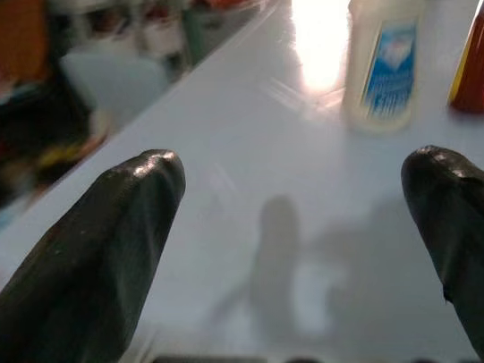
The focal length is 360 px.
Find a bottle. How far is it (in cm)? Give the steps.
Location: (387, 3)
Endpoints: (352, 27), (417, 35)
Size in the image = √((417 - 352)² + (35 - 27)²) = 65 px
Real size ≈ 4.2 cm
Distance from the camera = focal length × real size / size in the image = 360 × 4.2 / 65 = 23.3 cm
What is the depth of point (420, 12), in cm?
23.5
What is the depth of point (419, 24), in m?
0.238
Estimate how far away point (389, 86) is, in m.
0.251
